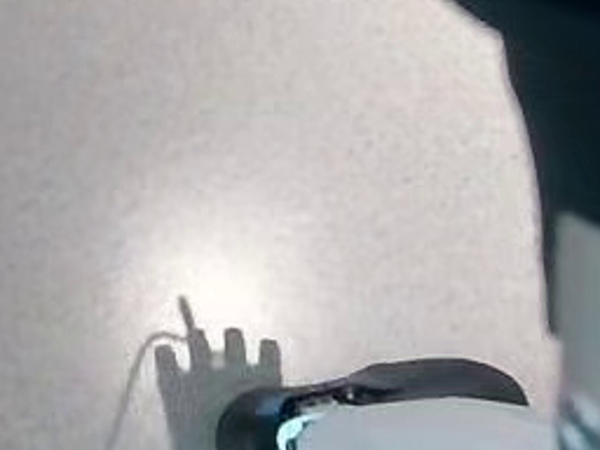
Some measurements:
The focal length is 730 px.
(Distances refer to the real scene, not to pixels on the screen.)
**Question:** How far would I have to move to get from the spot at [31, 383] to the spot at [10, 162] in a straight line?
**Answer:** about 156mm

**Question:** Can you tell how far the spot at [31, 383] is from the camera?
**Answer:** about 456mm

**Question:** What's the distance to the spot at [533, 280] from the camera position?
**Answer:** about 517mm

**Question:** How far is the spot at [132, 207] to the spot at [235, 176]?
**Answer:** about 76mm

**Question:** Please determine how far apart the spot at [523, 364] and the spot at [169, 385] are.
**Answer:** about 228mm

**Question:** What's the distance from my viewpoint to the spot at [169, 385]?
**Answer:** about 465mm

